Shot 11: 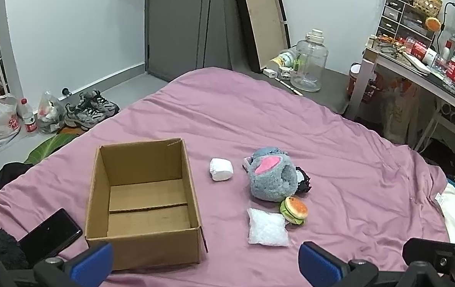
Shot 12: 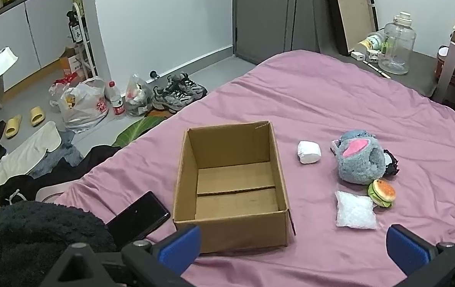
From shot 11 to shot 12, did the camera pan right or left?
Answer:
Left
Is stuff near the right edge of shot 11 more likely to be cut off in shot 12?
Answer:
Yes
